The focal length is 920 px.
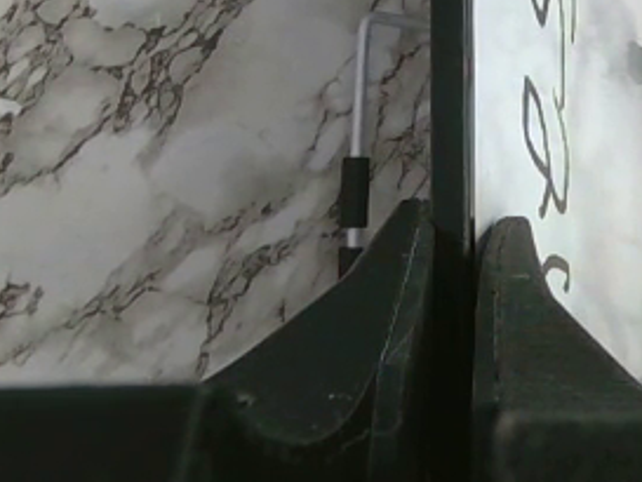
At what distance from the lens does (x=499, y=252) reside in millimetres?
122

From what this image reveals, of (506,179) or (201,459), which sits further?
(506,179)

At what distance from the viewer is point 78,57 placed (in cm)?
30.7

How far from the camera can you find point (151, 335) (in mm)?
317

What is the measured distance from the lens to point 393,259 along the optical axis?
4.74 inches

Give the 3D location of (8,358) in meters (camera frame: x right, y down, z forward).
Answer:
(-0.091, 0.033, 0.299)

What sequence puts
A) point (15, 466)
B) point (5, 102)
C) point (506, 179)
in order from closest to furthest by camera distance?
point (15, 466) < point (506, 179) < point (5, 102)

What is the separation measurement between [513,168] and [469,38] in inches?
1.06

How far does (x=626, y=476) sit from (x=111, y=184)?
29.1cm

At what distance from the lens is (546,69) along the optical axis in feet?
0.574

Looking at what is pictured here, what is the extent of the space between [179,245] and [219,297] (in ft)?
0.073

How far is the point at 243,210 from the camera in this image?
0.331 metres

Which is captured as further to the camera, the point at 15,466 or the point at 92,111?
the point at 92,111

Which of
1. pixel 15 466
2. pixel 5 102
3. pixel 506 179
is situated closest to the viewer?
pixel 15 466

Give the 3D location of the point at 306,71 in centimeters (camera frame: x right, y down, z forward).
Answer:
(-0.5, -6.2, 34.2)

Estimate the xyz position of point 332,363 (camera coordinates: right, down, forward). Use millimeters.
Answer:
(1, 11, 89)

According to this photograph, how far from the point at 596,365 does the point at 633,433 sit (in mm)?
53

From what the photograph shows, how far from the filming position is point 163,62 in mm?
319

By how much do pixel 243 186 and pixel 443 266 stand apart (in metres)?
0.208

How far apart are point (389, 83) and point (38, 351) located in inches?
6.01

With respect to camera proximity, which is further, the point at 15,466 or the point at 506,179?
the point at 506,179

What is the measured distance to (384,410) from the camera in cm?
8.5

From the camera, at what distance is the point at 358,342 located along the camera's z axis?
95mm
